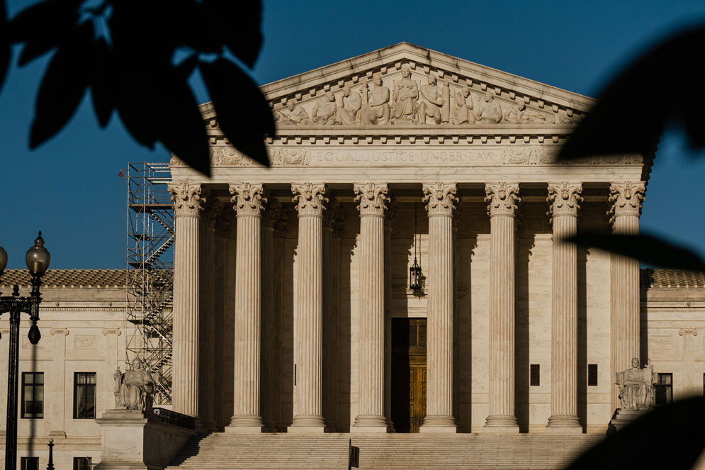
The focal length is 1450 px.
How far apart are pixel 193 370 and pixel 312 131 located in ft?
32.3

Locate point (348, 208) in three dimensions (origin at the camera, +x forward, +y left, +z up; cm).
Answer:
(5838, 14, 108)

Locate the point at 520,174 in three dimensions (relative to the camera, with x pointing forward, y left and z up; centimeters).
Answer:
(5329, -619, 222)

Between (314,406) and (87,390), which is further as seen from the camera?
(87,390)

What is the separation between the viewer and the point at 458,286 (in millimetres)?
57386

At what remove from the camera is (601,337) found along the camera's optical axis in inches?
2215

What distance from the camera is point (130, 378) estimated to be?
48.5 m

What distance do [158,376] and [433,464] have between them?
14872 mm

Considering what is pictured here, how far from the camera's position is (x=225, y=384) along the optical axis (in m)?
57.2

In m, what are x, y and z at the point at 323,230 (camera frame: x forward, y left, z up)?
(55.02, 1.09, 0.19)

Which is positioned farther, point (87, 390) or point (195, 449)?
point (87, 390)

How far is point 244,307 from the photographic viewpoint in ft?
179

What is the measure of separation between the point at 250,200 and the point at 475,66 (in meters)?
9.74

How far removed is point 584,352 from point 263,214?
13449mm

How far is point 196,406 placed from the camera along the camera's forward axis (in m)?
53.8

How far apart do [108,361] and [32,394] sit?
3497mm

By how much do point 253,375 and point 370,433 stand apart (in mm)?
4941

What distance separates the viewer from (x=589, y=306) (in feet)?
186

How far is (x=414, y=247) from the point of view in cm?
5864

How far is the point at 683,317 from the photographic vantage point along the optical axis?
5955cm

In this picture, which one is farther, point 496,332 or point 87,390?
point 87,390
